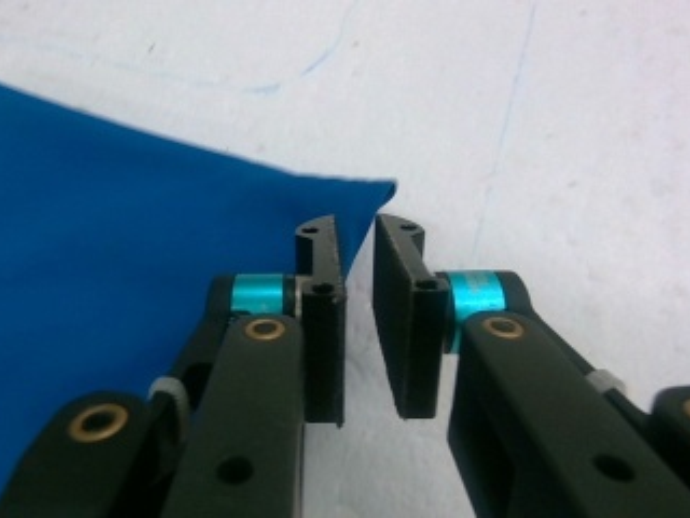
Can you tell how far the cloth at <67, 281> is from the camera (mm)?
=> 144 mm
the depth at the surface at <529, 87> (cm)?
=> 17.6 cm
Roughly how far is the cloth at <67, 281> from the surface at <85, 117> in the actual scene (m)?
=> 0.069 m
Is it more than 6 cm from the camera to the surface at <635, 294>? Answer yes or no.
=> yes
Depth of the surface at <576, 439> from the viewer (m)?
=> 0.053 m
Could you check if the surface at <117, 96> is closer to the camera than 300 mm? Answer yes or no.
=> yes
